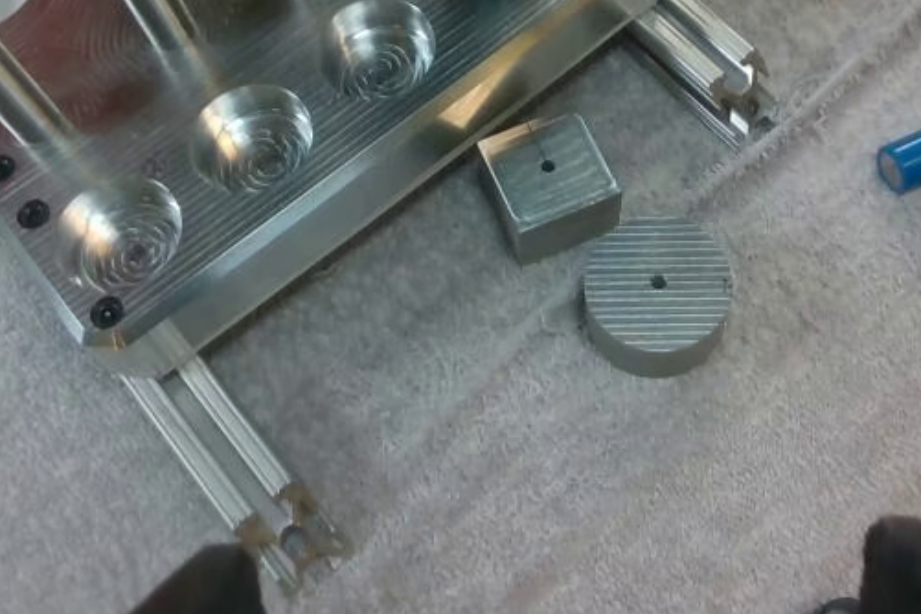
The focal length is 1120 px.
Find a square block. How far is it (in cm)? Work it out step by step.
Position in the image: (543, 184)
Edges: (525, 124), (576, 246)
Apparent size = sqrt((576 - 525)^2 + (246 - 124)^2) = 132 px
Actual size ≈ 4.8 cm
Distance from the camera = focal length * actual size / apparent size = 1120 * 4.8 / 132 = 40.7 cm
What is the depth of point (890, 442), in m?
0.38
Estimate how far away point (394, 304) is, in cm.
40.7
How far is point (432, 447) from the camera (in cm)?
38.5
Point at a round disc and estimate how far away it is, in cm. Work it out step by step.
Position in the image: (657, 293)
Edges: (657, 217), (657, 377)
Apparent size = 377 - 217 = 160 px
Actual size ≈ 5.5 cm
Distance from the camera = focal length * actual size / apparent size = 1120 * 5.5 / 160 = 38.5 cm
